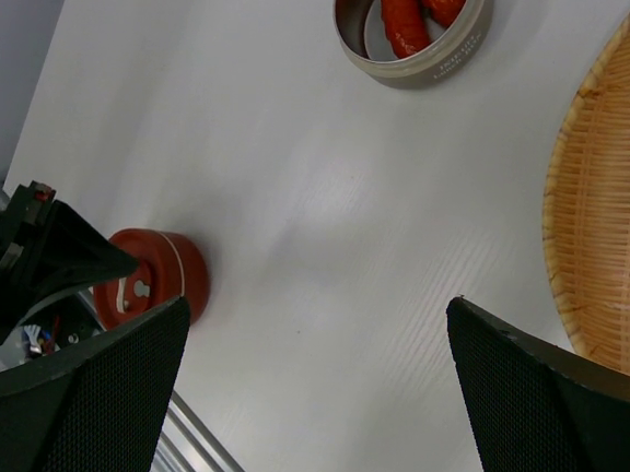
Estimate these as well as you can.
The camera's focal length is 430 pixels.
From where the picture was taken, the spot at (345, 199) is about 38.1 cm away.
The range from the camera to the spot at (209, 331) is 45.7 cm.
Straight-line distance, the spot at (321, 461) to the spot at (293, 214): 22.7 cm.
The z-distance from the camera to the spot at (66, 290) is 31.2 cm.
The estimated distance from the spot at (144, 0) to the spot at (345, 199) is 39.4 cm.
